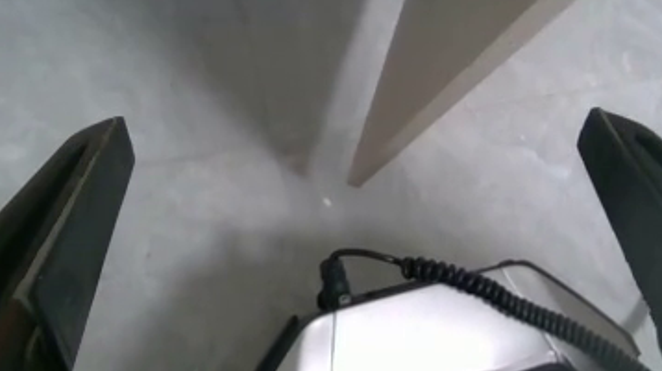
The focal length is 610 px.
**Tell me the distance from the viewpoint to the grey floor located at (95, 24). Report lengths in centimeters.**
79.7 cm, roughly.

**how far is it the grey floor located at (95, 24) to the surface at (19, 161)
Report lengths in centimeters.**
I get 20.8 cm.

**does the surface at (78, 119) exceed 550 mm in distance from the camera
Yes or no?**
Yes

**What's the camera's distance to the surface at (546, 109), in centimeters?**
Depth: 96.8 cm.

